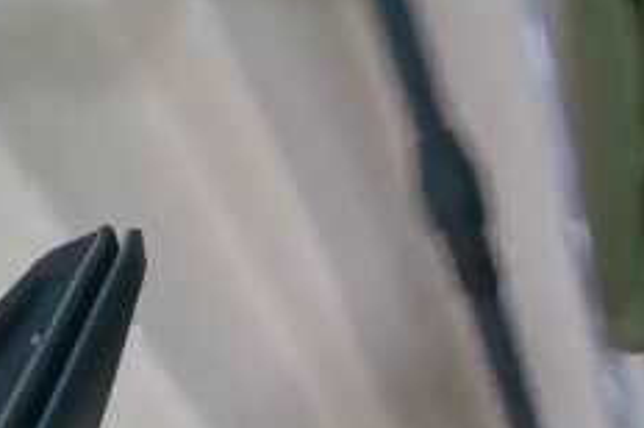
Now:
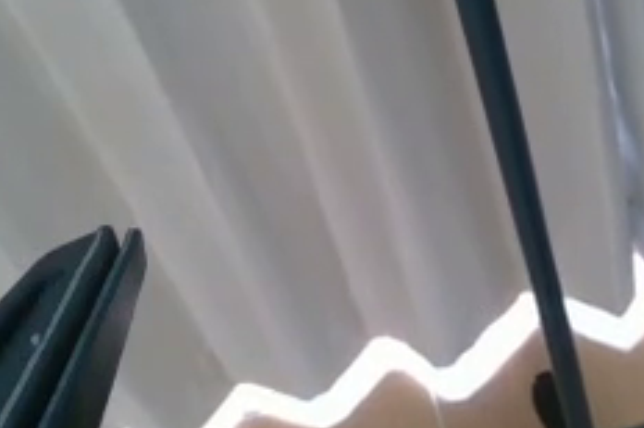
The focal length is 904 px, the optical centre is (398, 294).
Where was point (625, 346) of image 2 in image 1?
out of view
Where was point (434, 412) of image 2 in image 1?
out of view
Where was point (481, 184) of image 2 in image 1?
out of view
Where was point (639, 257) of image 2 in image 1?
out of view
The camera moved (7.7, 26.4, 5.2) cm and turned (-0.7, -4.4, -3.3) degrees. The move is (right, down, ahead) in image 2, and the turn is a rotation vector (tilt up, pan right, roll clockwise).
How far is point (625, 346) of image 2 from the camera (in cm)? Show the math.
In image 1: out of view, so can't triangulate
Depth ≈ 105.3 cm
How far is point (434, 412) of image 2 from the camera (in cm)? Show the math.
In image 1: out of view, so can't triangulate
Depth ≈ 106.9 cm
